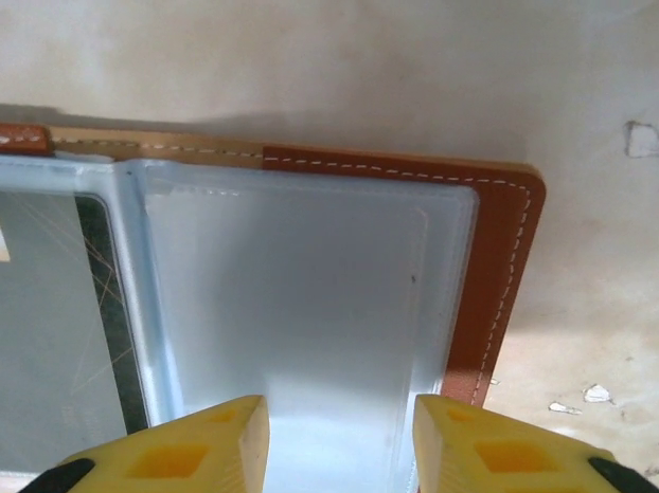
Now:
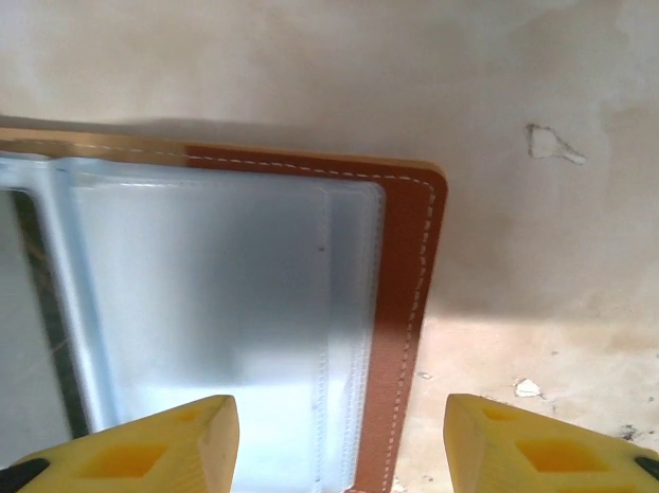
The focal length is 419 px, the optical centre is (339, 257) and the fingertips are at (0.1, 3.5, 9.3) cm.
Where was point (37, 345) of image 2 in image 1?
[98, 354]
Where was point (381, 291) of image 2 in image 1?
[464, 298]
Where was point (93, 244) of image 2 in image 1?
[161, 254]
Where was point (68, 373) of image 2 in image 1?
[129, 383]
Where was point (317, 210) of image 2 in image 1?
[406, 219]
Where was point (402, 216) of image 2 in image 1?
[494, 221]
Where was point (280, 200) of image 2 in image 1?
[366, 204]
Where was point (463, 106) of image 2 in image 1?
[561, 101]
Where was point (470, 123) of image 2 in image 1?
[567, 120]
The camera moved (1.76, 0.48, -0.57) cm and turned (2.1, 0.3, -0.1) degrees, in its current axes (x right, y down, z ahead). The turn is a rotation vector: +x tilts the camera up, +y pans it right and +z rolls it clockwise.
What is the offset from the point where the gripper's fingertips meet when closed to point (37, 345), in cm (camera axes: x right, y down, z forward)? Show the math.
In image 1: (98, 354)
Lens distortion: small
Corrected for the turn = (98, 354) rotated by (-2.1, -0.3, 0.1) degrees = (93, 370)
Shift in x = 93 - 37 = 56 px
Pixels from centre = 93 - 339 = -246 px
Depth = (focal length × move right - pixels from centre × move ahead) / shift = (419 × 1.76 - (-246) × (-0.57)) / 56 = (737.44 - 140.22) / 56 = 597.22 / 56 = 10.7 cm
Right of the camera = (x - centre x) × depth / focal length = (37 - 339) × 10.7 / 419 = -7.7 cm
Down from the camera = (y - centre y) × depth / focal length = (345 - 257) × 10.7 / 419 = 2.2 cm
Offset = (right, down, depth) - fingertips = (-7.7, 2.2, 10.7) - (0.1, 3.5, 9.3) = (-7.8, -1.3, 1.4) cm
Between the fingers? no
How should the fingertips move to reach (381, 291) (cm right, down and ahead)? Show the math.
In image 1: (464, 298)
Lens distortion: small
Corrected for the turn = (464, 298) rotated by (-2.1, -0.3, 0.1) degrees = (462, 314)
Shift in x = 462 - 381 = 81 px
Pixels from centre = 462 - 339 = 123 px
Depth = (focal length × move right - pixels from centre × move ahead) / shift = (419 × 1.76 - 123 × (-0.57)) / 81 = (737.44 - (-70.11)) / 81 = 807.55 / 81 = 10.0 cm
Right of the camera = (x - centre x) × depth / focal length = (381 - 339) × 10.0 / 419 = 1.0 cm
Down from the camera = (y - centre y) × depth / focal length = (291 - 257) × 10.0 / 419 = 0.8 cm
Offset = (right, down, depth) - fingertips = (1.0, 0.8, 10.0) - (0.1, 3.5, 9.3) = (0.9, -2.7, 0.7) cm
Between the fingers? no
